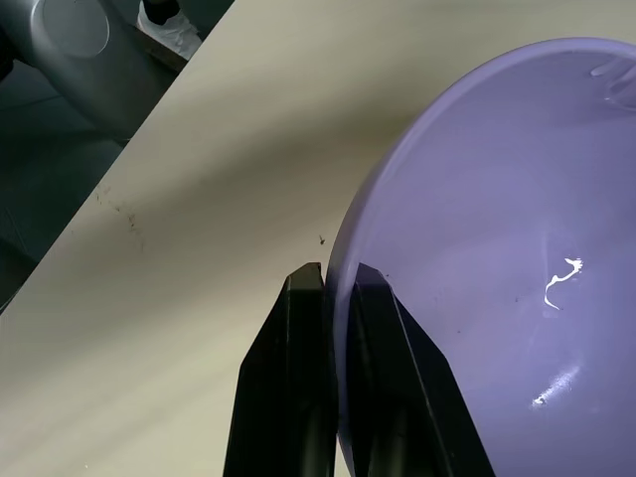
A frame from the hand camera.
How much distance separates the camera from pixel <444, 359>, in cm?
Approximately 6.6 cm.
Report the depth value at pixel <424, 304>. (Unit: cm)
It's 12.5 cm away.
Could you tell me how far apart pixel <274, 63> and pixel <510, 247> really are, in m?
That's roughly 0.204 m.
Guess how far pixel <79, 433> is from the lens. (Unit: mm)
Estimated at 212 mm.
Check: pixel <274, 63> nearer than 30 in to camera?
Yes
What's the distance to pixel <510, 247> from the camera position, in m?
It's 0.134 m away.
